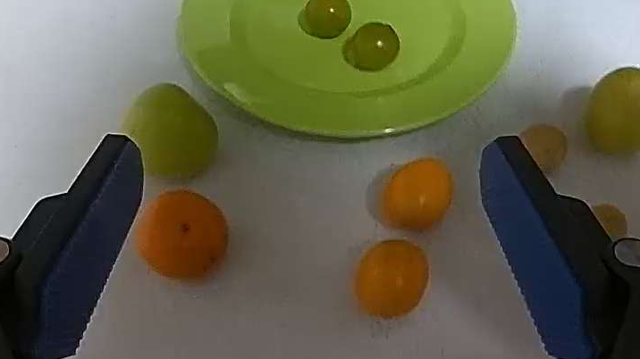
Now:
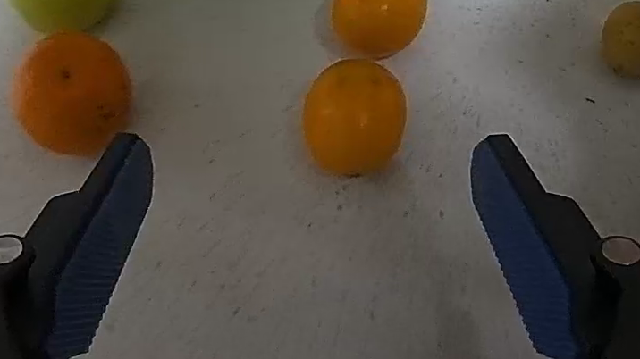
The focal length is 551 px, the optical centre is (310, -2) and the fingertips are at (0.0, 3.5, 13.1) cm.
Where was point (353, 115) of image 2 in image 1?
[393, 276]
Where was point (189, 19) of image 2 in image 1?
[269, 180]
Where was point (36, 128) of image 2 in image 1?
[161, 265]
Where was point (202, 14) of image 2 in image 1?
[279, 177]
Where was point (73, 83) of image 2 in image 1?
[191, 235]
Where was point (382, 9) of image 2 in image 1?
[420, 200]
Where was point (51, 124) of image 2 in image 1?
[174, 264]
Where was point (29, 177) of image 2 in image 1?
[157, 303]
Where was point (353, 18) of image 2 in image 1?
[398, 206]
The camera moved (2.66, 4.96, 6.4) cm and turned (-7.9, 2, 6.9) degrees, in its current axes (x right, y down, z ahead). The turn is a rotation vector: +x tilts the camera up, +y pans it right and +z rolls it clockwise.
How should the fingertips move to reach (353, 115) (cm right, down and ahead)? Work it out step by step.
In image 1: (393, 276)
Lens distortion: too large to triangulate
Depth by eye ≈ 15.0 cm
Right of the camera = (x - centre x) · depth / focal length = (353 - 310) · 15.0 / 551 = 1.2 cm
Down from the camera = (y - centre y) · depth / focal length = (115 - (-2)) · 15.0 / 551 = 3.2 cm
Offset = (right, down, depth) - fingertips = (1.2, 3.2, 15.0) - (0.0, 3.5, 13.1) = (1.2, -0.3, 1.9) cm
Between the fingers? no
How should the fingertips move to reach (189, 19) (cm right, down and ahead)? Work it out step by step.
In image 1: (269, 180)
Lens distortion: too large to triangulate
Depth by eye ≈ 21.8 cm
Right of the camera = (x - centre x) · depth / focal length = (189 - 310) · 21.8 / 551 = -4.8 cm
Down from the camera = (y - centre y) · depth / focal length = (19 - (-2)) · 21.8 / 551 = 0.8 cm
Offset = (right, down, depth) - fingertips = (-4.8, 0.8, 21.8) - (0.0, 3.5, 13.1) = (-4.8, -2.7, 8.7) cm
Between the fingers? no
